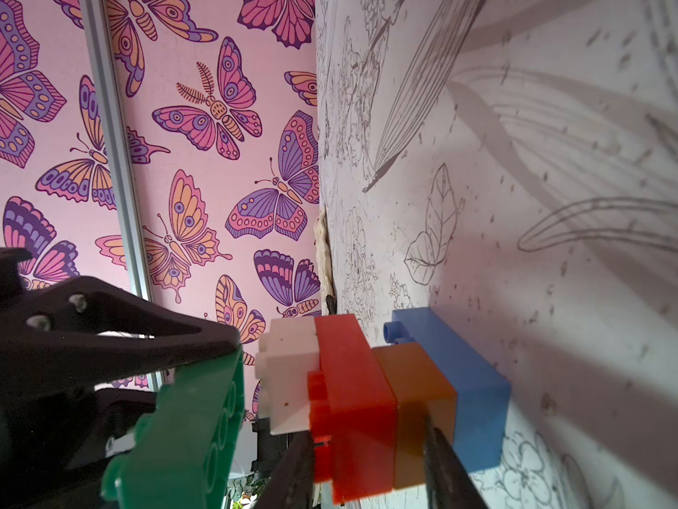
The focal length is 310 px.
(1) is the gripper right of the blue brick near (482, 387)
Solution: No
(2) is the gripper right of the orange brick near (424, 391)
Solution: No
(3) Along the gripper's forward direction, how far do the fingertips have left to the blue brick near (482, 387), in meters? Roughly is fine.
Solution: Approx. 0.01 m
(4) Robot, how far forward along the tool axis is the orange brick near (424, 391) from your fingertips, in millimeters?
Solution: Approx. 9 mm
